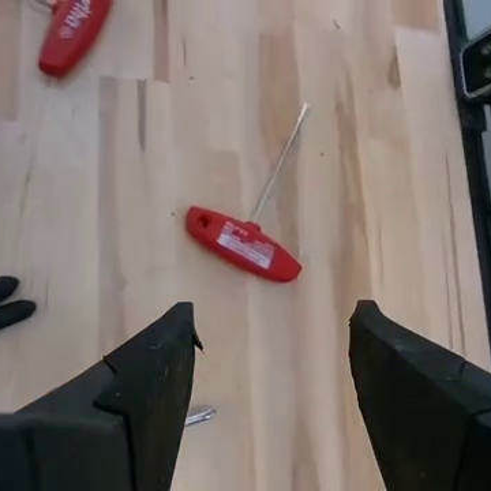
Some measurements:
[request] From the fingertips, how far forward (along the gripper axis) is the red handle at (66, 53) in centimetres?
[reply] 17.4
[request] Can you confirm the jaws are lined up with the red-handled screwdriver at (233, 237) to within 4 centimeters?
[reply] yep
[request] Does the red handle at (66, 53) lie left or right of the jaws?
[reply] left
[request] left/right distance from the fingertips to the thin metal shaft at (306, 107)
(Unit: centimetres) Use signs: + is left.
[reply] -3.9
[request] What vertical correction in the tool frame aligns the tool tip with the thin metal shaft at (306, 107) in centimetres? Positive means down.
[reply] -4.4
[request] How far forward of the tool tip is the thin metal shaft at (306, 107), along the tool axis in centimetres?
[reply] 22.5
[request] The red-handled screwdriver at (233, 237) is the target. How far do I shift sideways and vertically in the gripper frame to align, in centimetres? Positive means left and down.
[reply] (1.1, 2.7)
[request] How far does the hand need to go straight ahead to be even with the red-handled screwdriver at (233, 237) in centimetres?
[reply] 15.1
